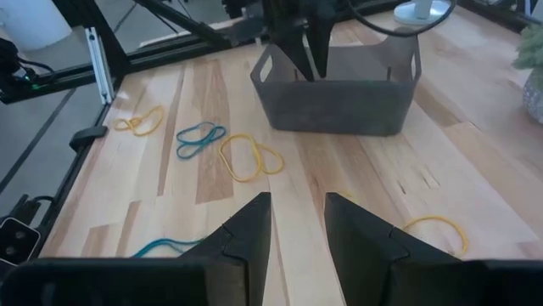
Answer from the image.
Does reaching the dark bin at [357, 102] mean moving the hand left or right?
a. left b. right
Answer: b.
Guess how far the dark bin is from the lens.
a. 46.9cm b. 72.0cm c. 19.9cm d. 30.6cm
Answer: d.
